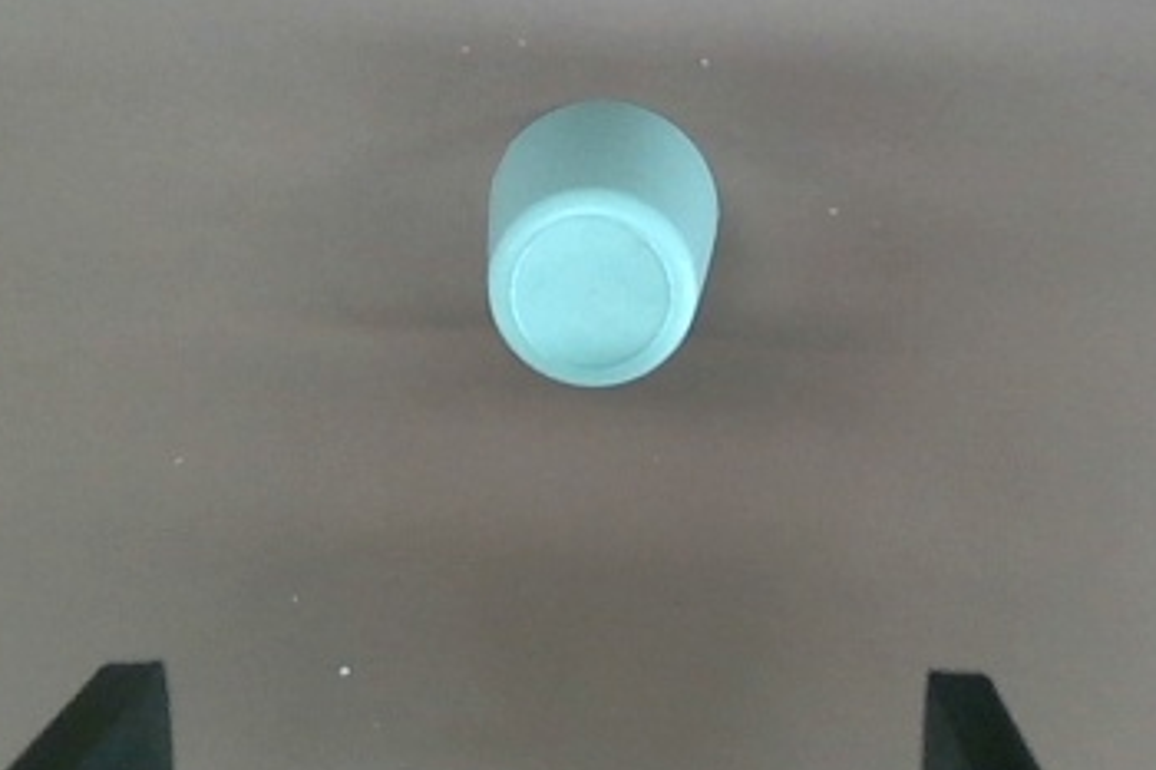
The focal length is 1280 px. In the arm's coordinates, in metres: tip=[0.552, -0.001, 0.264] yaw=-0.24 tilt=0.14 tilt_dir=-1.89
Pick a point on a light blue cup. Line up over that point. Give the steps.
Light blue cup: pixel (606, 196)
Where the gripper would land: (604, 288)
Error right in the picture ≈ 0.000 m
Error up in the picture ≈ 0.025 m
Picture right, in the arm's axes = (cos(yaw), sin(yaw)) = (cos(-0.24), sin(-0.24)) = (0.971, -0.238)
Picture up, in the arm's axes = (-sin(yaw), cos(yaw)) = (0.238, 0.971)
Move = error right × picture right + error up × picture up = 0.000 × (0.971, -0.238) + 0.025 × (0.238, 0.971) = (0.006, 0.024) m
Target = tip + move = (0.552, -0.001) + (0.006, 0.024) = (0.558, 0.023) m
Distance to move = √(0.006² + 0.024²) = 0.025 m
Already lined up (within 0.02 m)? 0.025 ≥ 0.02, so no
